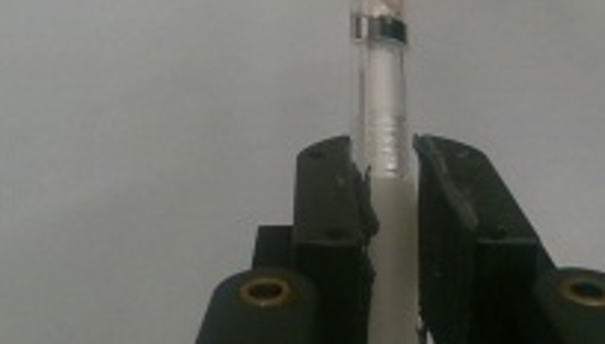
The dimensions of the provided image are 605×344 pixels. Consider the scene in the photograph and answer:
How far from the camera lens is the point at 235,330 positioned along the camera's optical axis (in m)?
0.07

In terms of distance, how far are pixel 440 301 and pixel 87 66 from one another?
13.7cm

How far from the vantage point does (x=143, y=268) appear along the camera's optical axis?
0.16 meters

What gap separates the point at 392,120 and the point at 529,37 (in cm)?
14.2

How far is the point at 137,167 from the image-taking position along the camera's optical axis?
173mm

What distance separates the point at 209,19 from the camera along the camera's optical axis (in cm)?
20.7

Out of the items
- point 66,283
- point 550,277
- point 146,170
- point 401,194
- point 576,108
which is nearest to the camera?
point 550,277

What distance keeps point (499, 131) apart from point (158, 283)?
113 mm

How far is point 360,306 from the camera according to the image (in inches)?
3.19

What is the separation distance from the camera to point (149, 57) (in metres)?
0.19

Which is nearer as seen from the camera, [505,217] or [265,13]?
[505,217]

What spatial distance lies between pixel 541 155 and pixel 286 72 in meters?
0.08

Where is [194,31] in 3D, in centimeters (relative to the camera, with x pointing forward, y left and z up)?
(20.3, 3.4, 4.4)

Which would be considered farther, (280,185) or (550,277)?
(280,185)

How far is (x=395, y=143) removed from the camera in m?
0.10

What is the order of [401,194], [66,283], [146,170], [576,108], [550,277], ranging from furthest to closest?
1. [576,108]
2. [146,170]
3. [66,283]
4. [401,194]
5. [550,277]

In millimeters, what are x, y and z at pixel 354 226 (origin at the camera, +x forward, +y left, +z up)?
(83, -7, -7)

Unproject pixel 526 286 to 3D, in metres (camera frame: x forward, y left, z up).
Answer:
(0.078, -0.028, -0.014)

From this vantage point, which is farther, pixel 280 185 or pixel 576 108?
pixel 576 108

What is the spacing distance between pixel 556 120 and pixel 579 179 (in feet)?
0.07

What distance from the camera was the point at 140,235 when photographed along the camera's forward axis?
0.16 m

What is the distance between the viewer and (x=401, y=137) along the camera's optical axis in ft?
0.35

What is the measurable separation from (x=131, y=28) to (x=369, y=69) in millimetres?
109
